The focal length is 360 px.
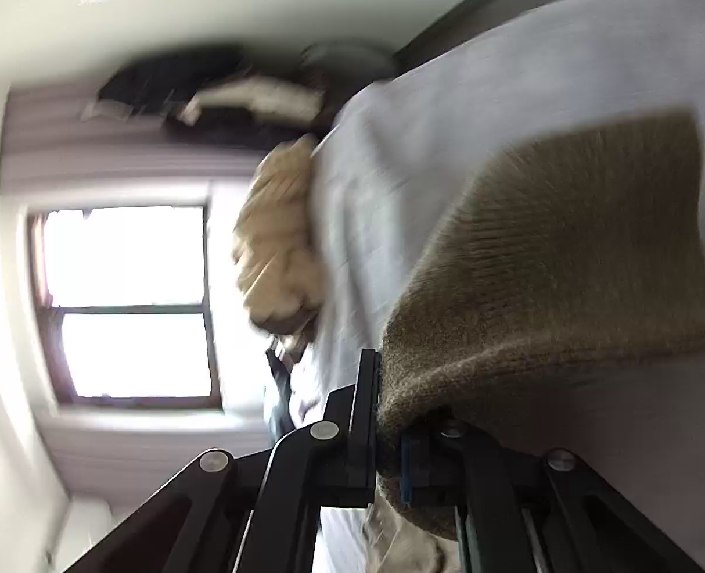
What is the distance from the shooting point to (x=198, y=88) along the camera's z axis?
130.8 centimetres

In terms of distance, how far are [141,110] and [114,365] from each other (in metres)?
1.501

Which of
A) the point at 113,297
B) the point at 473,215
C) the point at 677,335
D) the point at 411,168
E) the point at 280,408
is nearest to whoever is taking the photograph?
the point at 677,335

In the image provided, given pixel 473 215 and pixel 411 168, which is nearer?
pixel 473 215

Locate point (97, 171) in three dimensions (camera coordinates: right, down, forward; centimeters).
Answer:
(-133.8, -56.4, 143.1)

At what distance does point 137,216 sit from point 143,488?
1.716 meters

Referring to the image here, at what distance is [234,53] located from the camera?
1.308 meters

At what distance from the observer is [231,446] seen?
1934 millimetres

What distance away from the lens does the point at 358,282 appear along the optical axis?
0.386m

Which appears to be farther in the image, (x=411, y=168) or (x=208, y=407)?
(x=208, y=407)

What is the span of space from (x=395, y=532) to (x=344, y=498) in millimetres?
417

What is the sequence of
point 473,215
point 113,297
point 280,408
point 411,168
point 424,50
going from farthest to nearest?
point 113,297 > point 424,50 > point 280,408 > point 411,168 > point 473,215

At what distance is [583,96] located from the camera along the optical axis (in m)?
0.144

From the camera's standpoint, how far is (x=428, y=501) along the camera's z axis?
0.067 metres

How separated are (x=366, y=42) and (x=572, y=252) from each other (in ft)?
5.553

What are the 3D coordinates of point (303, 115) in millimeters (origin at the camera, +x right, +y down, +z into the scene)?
(-230, -752, 1448)

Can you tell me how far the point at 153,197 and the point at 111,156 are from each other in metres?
0.376

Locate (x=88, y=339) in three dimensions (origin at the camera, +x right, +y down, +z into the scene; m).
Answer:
(-1.674, 0.350, 1.788)

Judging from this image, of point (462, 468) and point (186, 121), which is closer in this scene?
point (462, 468)

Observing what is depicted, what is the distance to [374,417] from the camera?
0.290ft

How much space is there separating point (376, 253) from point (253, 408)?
6.617 feet

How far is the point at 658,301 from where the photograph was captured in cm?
7.2

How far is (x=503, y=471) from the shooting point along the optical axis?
6.2 cm
